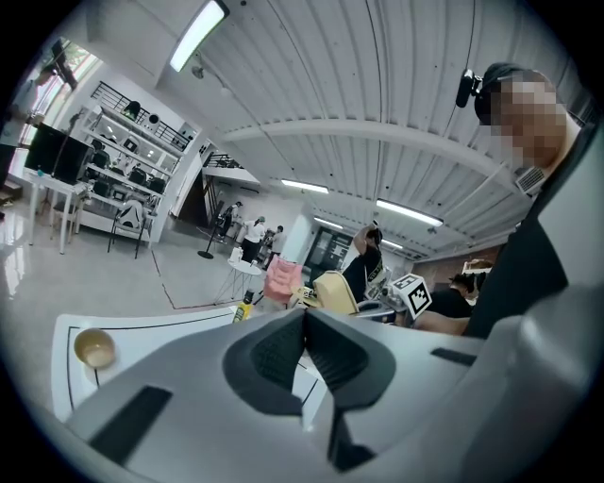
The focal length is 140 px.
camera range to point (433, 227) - 7.2 feet.
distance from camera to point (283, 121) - 6.0 feet.
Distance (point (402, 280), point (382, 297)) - 0.2 feet.
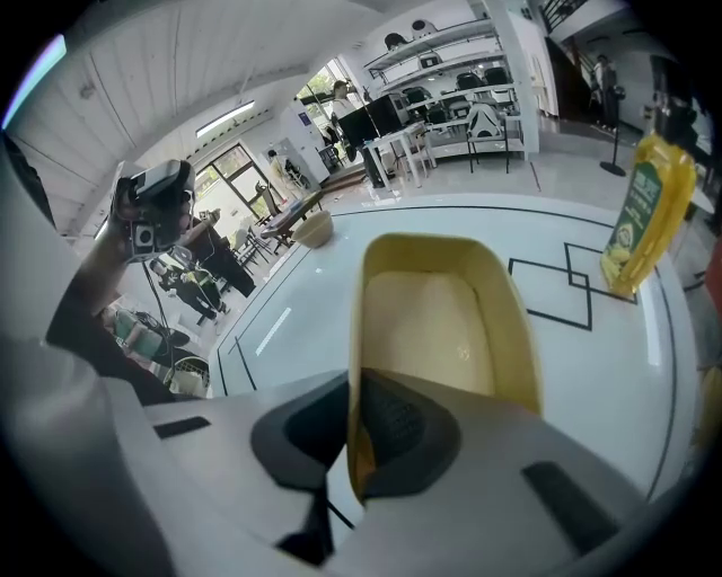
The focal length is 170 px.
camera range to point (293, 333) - 0.9 feet.
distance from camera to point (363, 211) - 1.3 feet.
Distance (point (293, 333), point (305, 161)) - 17.8 feet.
